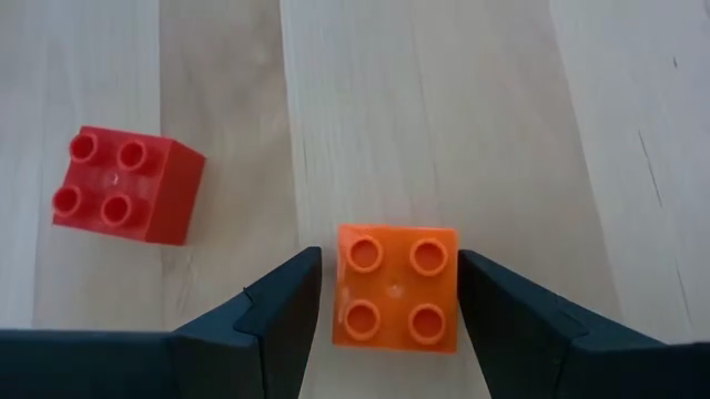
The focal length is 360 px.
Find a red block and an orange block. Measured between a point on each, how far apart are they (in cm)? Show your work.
Red block: at (124, 197), depth ~ 10.0 cm
Orange block: at (395, 289), depth ~ 9.1 cm
Difference across the image ~ 7.8 cm
Depth difference = 10.0 - 9.1 = 0.9 cm
Total distance = sqrt(difference across the image**2 + depth difference**2) = sqrt(7.8**2 + 0.9**2) = 7.9 cm
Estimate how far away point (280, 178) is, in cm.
11.3
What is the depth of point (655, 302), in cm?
9.7
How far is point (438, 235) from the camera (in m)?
0.09
